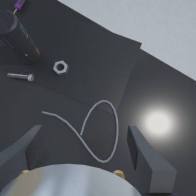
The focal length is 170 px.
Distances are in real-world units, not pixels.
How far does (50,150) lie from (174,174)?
1.185ft

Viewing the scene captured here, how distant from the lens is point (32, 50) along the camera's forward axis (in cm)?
39.7

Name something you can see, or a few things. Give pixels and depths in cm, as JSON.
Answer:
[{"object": "nut", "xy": [59, 65], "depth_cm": 42.7}, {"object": "screwdriver", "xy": [19, 5], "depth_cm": 46.3}, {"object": "bolt", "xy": [22, 76], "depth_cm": 41.4}]

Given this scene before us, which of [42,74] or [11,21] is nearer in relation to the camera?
[11,21]

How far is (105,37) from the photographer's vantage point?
457 mm

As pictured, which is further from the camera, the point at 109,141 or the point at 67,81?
the point at 67,81

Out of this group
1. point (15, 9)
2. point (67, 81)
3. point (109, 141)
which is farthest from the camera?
point (15, 9)

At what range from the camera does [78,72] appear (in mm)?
433

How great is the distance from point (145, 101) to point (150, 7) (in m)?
1.098

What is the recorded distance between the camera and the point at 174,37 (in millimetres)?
1168

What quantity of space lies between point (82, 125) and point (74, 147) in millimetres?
52

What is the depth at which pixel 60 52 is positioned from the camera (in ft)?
1.462

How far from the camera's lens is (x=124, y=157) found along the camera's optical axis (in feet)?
1.258

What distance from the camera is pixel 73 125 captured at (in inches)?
15.80

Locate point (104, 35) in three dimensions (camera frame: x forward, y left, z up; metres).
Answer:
(0.459, -0.018, 0.174)

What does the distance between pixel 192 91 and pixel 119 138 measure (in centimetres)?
22.6

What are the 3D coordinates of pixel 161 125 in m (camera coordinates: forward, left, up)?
(0.401, -0.157, -0.069)

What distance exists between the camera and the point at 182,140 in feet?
1.290
